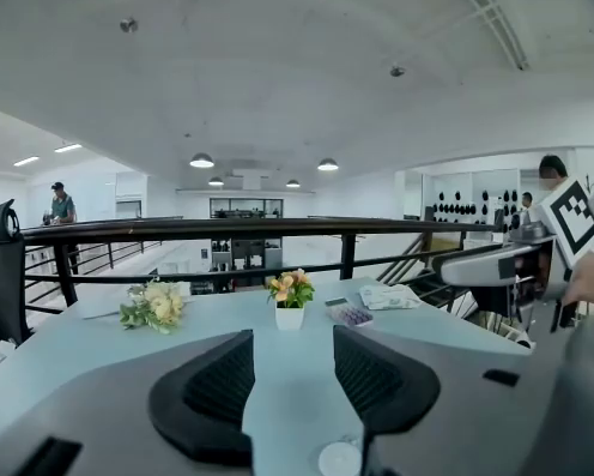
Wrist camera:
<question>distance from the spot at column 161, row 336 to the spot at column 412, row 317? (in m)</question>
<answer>Around 0.67 m, point to point.</answer>
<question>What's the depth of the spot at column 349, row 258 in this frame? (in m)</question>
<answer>Depth: 0.90 m.</answer>
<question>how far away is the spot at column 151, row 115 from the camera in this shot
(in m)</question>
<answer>2.41 m or so.</answer>
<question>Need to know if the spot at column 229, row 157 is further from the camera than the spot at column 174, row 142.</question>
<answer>Yes</answer>
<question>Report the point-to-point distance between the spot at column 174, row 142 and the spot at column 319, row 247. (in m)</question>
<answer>Close to 5.23 m.</answer>
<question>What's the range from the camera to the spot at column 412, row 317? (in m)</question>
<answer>Roughly 0.46 m.</answer>
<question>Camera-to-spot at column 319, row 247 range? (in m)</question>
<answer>The camera is 6.08 m from the spot at column 319, row 247.</answer>
